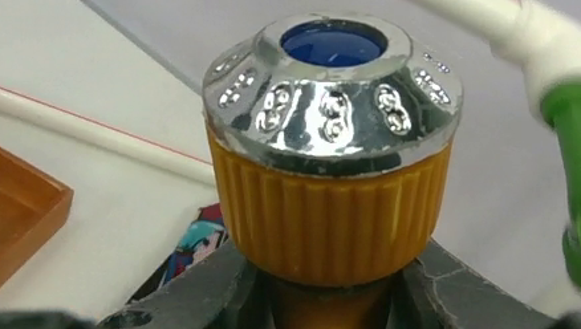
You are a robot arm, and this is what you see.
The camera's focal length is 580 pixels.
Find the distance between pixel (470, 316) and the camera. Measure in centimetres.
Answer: 7.4 centimetres
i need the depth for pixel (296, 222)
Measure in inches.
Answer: 3.5 inches
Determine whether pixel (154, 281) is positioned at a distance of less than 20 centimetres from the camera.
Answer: nope
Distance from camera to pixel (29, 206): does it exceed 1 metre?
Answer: nope
